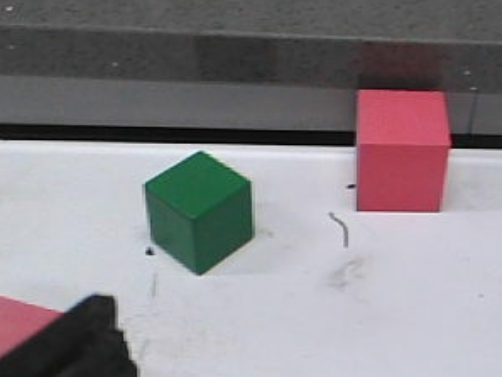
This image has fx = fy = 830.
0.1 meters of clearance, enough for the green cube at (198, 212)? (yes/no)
yes

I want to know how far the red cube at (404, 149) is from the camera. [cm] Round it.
Somewhere near 53 centimeters.

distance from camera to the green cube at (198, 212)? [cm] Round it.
The green cube at (198, 212) sits about 48 centimeters away.

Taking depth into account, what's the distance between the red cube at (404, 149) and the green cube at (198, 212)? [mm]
Close to 136 millimeters.

